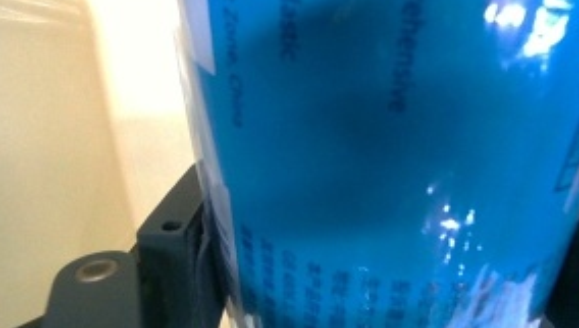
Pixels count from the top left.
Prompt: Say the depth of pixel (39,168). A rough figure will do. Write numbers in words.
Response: eight inches

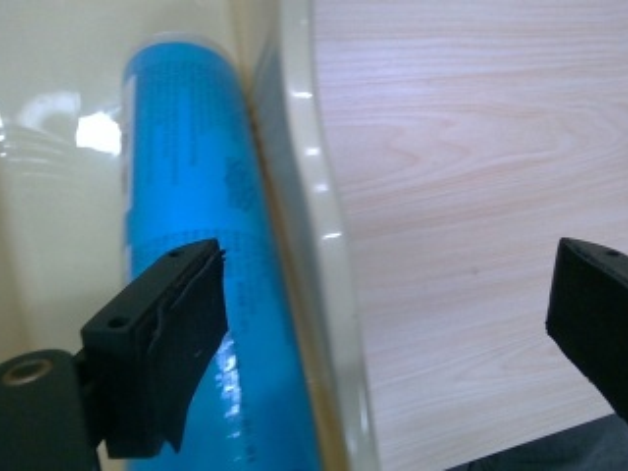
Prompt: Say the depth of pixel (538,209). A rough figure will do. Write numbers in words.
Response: twelve inches

